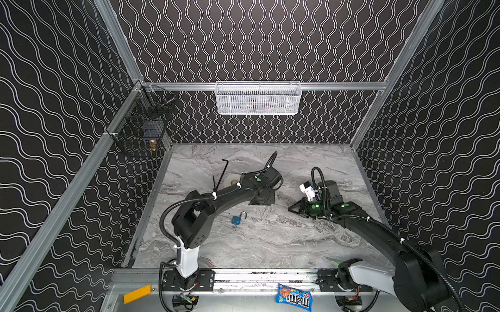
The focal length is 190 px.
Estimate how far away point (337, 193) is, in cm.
67.3
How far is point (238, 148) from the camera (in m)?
1.200
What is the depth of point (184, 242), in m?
0.496
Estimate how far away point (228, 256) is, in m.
0.819
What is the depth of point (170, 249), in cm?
83.3
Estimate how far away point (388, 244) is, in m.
0.473
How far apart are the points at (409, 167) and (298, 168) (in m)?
0.493
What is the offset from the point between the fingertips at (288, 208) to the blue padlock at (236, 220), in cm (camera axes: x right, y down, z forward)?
-23.1, 7.3, 7.7
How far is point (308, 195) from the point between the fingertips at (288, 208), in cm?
10.9
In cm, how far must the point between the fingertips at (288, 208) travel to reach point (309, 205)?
11.2
